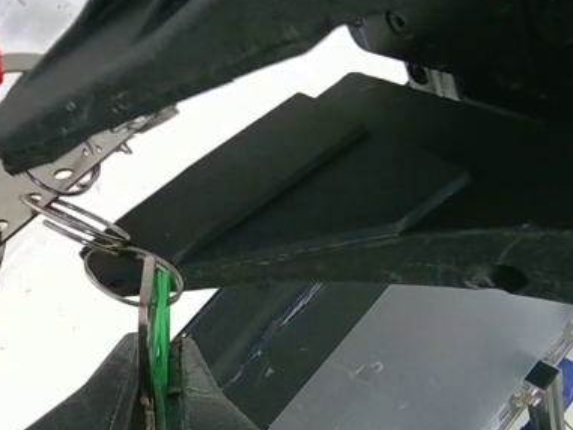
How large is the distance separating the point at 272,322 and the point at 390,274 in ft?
0.987

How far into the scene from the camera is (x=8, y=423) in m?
0.293

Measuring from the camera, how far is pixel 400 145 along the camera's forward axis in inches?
4.94

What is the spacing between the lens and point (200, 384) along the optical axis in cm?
10.6

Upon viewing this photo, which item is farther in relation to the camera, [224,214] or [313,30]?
[224,214]

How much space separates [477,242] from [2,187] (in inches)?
3.77

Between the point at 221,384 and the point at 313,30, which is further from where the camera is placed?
the point at 221,384

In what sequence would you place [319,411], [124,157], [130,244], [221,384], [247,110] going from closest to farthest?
[130,244], [124,157], [247,110], [221,384], [319,411]

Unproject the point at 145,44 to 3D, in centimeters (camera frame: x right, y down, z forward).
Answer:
(-2.2, -2.6, 10.0)

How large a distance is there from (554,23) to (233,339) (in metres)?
0.310

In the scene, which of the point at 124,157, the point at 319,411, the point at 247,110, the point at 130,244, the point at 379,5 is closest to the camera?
the point at 379,5

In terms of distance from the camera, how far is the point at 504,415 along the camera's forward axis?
2.673 ft

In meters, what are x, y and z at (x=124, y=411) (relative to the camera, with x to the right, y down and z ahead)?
(-0.024, 0.029, 0.093)

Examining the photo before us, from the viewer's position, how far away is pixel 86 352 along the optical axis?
31.3 cm

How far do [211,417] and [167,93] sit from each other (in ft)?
0.161

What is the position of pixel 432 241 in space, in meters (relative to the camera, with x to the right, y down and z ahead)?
(0.023, 0.005, 0.110)

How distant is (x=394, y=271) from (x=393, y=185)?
1.5cm

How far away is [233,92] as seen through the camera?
325mm

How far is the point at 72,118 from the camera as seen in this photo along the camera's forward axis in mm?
104

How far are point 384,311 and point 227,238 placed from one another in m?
0.398

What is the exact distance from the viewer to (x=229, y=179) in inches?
5.31

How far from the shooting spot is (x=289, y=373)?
17.53 inches

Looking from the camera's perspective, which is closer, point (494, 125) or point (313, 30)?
point (313, 30)
